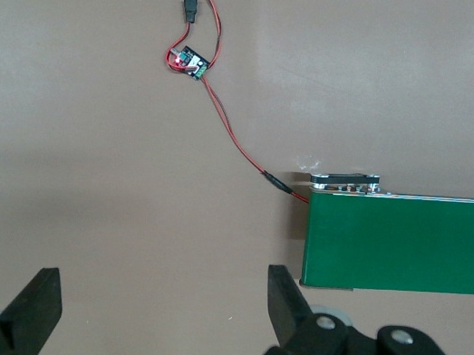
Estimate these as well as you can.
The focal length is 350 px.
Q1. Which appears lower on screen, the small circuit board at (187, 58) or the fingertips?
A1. the fingertips

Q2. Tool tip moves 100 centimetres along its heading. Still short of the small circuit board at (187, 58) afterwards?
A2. no

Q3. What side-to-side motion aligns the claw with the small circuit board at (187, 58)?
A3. 0.7 centimetres to the right

